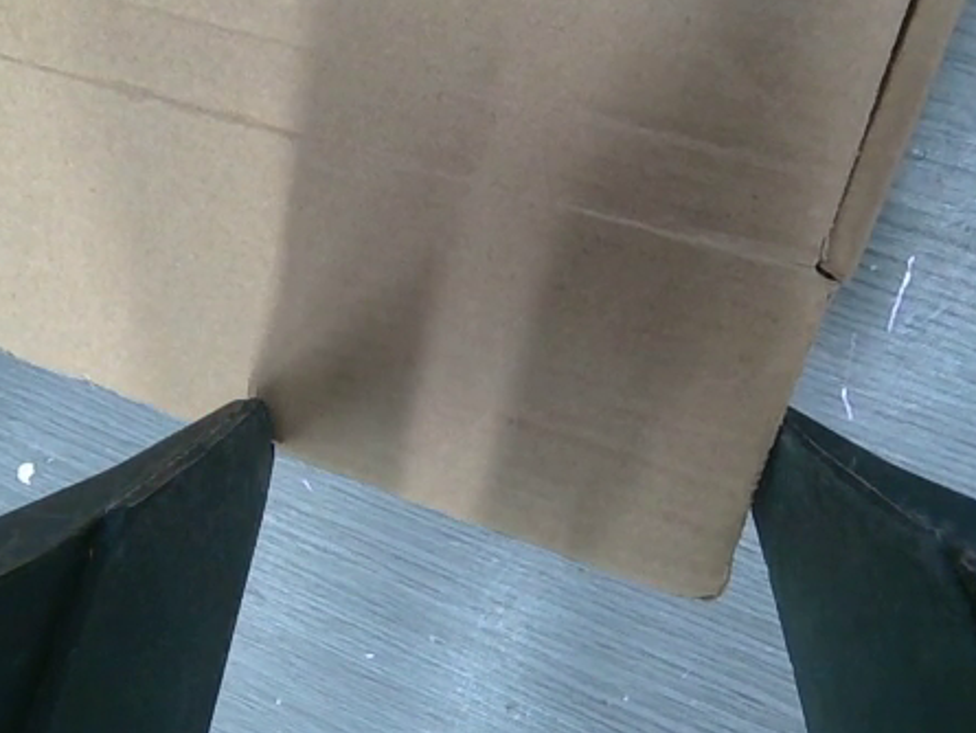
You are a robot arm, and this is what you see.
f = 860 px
Give the distance from the end effector fingertips to the cardboard at x=461, y=113. Report lengths in metres. Roughly is fine.
0.05 meters
